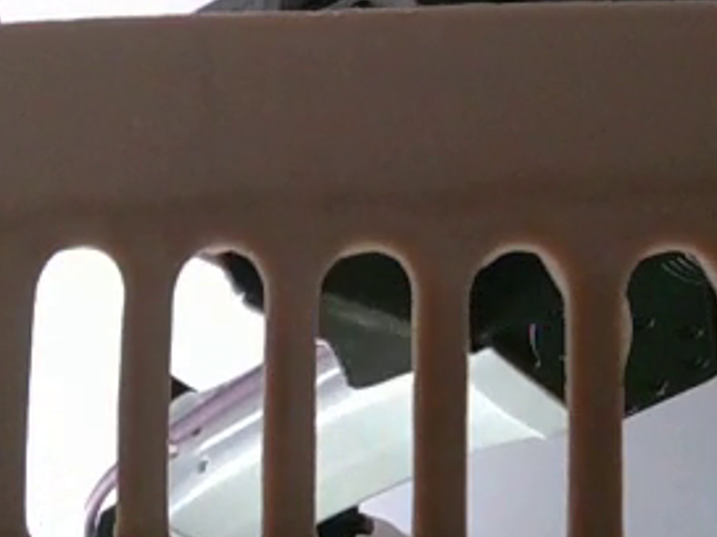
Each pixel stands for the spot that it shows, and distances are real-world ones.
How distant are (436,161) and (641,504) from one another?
83.3cm

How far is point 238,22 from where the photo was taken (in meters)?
0.078

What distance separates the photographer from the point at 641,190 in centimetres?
7.7

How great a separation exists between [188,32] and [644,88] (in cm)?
3.5

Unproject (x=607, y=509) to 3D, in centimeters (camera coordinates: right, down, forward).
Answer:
(1.9, 1.8, 7.7)

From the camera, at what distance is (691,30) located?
0.076 metres

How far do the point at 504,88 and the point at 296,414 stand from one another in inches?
1.15

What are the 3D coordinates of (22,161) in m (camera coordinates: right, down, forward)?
(-0.026, -0.008, 0.079)

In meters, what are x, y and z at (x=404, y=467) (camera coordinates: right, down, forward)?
(0.016, 0.070, 0.365)

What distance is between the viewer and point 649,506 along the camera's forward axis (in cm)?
85.2

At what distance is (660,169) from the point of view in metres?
0.077

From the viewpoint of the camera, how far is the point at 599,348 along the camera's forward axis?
0.252ft

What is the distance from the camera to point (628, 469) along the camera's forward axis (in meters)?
0.846

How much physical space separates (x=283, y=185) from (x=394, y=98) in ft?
0.035

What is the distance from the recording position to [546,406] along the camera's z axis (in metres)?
0.310

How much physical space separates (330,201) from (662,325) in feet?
0.700

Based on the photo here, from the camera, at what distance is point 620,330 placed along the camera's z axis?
77 millimetres
